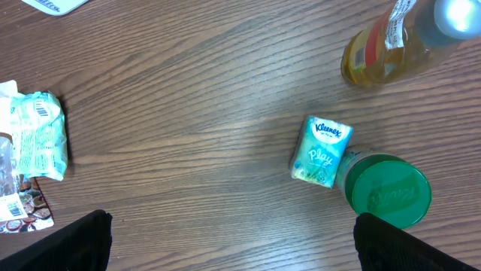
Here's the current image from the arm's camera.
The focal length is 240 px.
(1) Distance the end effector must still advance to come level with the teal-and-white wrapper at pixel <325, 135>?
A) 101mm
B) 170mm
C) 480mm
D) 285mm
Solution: B)
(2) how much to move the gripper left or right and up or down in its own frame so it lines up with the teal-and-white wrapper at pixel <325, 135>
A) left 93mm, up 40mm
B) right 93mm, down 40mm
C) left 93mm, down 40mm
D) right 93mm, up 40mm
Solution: B)
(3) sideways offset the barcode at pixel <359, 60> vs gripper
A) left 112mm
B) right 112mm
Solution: B)
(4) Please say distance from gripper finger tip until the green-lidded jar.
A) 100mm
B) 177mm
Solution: B)
